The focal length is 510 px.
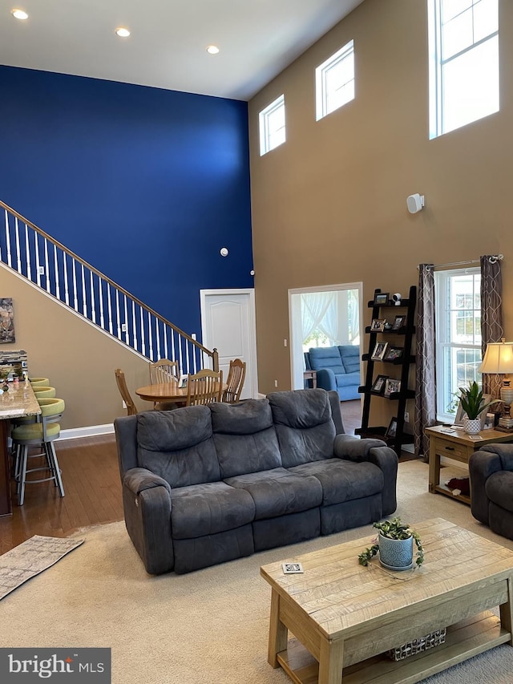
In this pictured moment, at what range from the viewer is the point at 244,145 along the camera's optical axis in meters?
9.31

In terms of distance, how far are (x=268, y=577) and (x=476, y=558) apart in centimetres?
106

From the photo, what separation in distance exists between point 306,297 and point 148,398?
16.8 ft

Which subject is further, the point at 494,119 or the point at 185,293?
the point at 185,293

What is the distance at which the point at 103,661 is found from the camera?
8.15ft

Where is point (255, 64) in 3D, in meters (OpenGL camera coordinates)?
(-0.02, 4.32, -7.89)

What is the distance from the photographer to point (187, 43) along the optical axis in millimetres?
7188

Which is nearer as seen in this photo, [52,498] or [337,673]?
[337,673]

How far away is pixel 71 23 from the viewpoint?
6574 mm

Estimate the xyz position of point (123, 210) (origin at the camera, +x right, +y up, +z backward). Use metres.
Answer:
(-2.21, 2.17, -8.37)

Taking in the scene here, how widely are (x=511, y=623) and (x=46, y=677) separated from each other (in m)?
2.26

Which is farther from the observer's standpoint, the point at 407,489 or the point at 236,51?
the point at 236,51

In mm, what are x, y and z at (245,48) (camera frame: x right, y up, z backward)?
(-158, 4278, -7383)

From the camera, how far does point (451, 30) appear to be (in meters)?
5.32

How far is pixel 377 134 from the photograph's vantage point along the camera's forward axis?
6.22 m

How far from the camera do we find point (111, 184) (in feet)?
27.1

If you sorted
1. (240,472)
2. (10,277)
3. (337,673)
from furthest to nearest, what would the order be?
(10,277) → (240,472) → (337,673)

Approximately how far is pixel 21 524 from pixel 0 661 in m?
1.83

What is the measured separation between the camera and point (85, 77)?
26.3ft

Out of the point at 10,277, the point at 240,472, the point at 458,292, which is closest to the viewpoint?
the point at 240,472

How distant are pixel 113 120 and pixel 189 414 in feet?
20.4

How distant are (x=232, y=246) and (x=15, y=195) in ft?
11.8

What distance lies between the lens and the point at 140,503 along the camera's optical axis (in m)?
3.28
